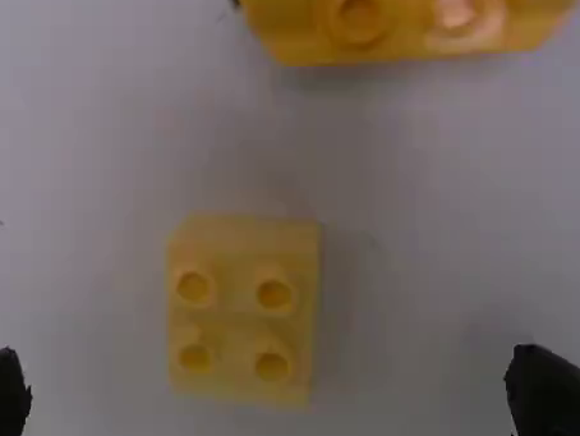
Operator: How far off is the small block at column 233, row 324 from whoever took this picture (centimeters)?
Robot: 10.5
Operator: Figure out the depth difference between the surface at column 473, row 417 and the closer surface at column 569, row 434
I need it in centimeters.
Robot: 5.3
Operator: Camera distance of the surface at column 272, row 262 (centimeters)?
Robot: 10.1
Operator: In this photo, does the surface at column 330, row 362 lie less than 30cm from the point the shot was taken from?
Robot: Yep
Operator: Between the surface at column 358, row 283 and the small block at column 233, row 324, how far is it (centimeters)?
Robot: 3.5
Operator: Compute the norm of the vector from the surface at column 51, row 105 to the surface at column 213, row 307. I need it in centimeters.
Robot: 6.3
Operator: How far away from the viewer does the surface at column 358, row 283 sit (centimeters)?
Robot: 12.4
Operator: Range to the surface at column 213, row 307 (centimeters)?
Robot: 10.4
